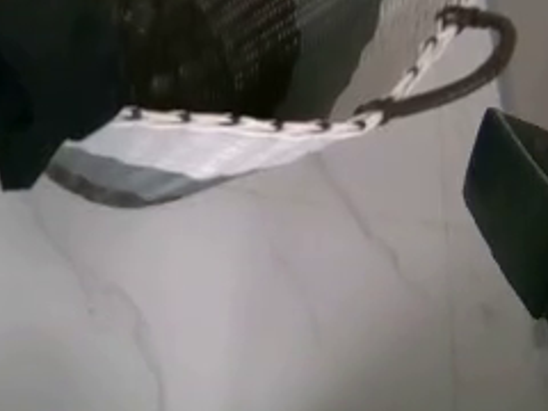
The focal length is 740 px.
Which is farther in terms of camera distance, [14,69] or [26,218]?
[26,218]

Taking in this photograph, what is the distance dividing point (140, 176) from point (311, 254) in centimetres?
41.4

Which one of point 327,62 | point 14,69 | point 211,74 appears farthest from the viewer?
point 211,74

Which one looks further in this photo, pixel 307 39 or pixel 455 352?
pixel 455 352

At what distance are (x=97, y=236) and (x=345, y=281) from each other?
358mm

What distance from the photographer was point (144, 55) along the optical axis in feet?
3.108

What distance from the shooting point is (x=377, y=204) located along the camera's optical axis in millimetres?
1109

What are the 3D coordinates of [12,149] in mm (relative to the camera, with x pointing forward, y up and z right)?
(428, 33, -157)

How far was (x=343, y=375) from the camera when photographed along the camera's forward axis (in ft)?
3.382

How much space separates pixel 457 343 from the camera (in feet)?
3.724

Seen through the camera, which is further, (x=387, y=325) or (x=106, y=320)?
(x=387, y=325)

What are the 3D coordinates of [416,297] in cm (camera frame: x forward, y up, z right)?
(111.3, -12.9, 19.6)

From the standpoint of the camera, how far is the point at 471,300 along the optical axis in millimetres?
1161

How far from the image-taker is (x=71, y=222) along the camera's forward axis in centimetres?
87.9

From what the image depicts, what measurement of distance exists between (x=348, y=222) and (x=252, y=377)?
0.855 ft

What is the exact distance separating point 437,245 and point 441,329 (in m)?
0.121

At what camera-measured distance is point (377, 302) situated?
1078 millimetres

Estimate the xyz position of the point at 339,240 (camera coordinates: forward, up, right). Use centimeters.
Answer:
(106.5, -4.7, 8.5)

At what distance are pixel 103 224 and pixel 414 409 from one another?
502 millimetres

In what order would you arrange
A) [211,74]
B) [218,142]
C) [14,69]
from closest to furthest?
[14,69], [218,142], [211,74]

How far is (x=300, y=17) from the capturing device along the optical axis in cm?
91.3

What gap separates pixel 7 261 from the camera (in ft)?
2.734

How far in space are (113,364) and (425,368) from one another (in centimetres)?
45.5
